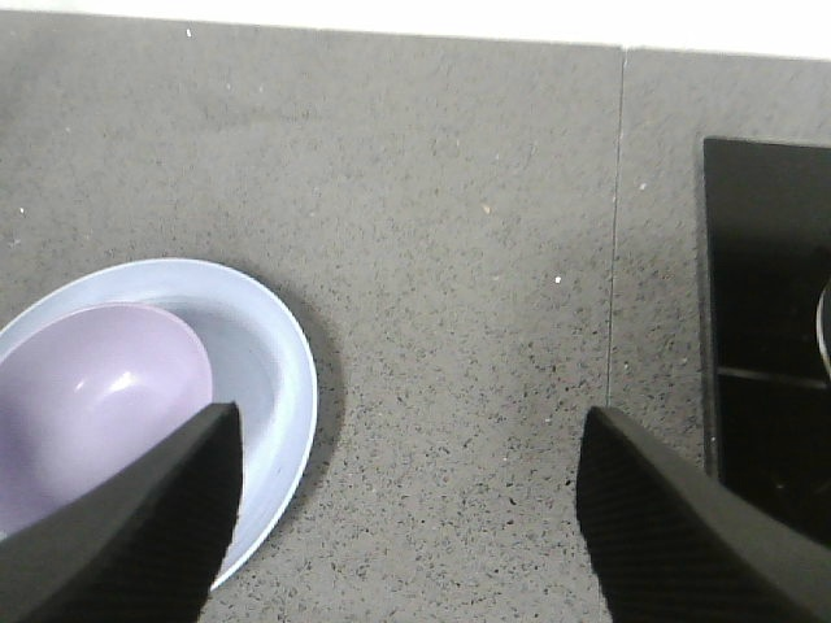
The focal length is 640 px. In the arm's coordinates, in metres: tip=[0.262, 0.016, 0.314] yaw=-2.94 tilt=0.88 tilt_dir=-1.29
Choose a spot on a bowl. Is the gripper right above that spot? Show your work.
Bowl: at (111, 377)
Spot straight below the gripper: (451, 584)
Gap right in the image ≈ -0.209 m
Gap up in the image ≈ 0.118 m
Image right, in the arm's axes = (cos(yaw), sin(yaw)) = (cos(-2.94), sin(-2.94)) = (-0.980, -0.200)
Image up, in the arm's axes = (-sin(yaw), cos(yaw)) = (0.200, -0.980)
Move = gap right × image right + gap up × image up = -0.209 × (-0.980, -0.200) + 0.118 × (0.200, -0.980) = (0.228, -0.074) m
Goal = tip + move = (0.262, 0.016) + (0.228, -0.074) = (0.490, -0.058) m
Length of the move = √(0.228² + (-0.074)²) = 0.240 m
Lined up (within 0.02 m)? 0.240 ≥ 0.02, so no
